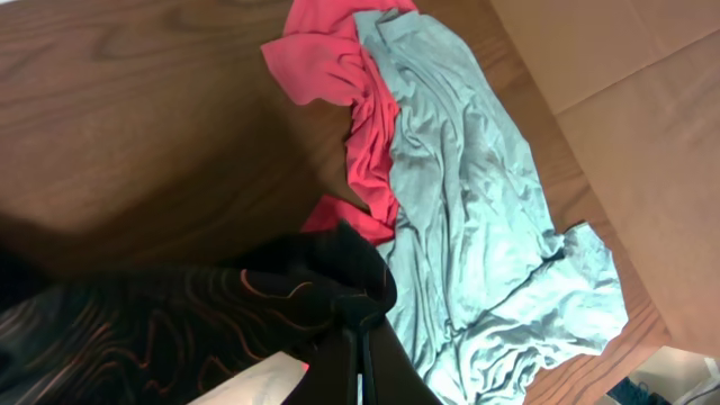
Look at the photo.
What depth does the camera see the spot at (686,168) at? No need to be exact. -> Approximately 17 inches.
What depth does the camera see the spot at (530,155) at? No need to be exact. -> Approximately 21 inches.
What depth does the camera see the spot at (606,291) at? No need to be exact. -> Approximately 21 inches.
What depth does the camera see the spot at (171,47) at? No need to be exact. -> Approximately 18 inches.
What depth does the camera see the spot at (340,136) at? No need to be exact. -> Approximately 19 inches.
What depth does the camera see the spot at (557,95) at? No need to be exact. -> Approximately 21 inches.
